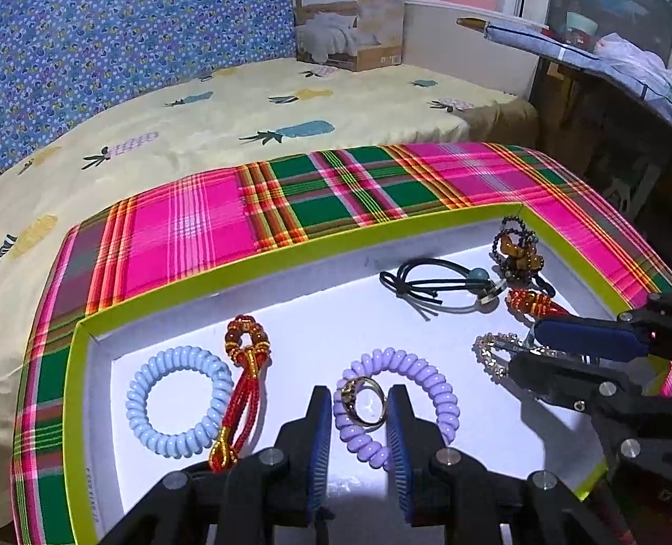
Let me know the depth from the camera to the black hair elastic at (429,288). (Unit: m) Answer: Looks like 0.172m.
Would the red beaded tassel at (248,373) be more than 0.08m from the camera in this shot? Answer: Yes.
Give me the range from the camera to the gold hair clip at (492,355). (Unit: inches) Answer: I'd say 5.5in.
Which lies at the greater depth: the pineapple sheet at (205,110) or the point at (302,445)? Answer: The pineapple sheet at (205,110) is further.
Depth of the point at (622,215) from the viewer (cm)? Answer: 26.8cm.
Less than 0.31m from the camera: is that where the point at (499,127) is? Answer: No.
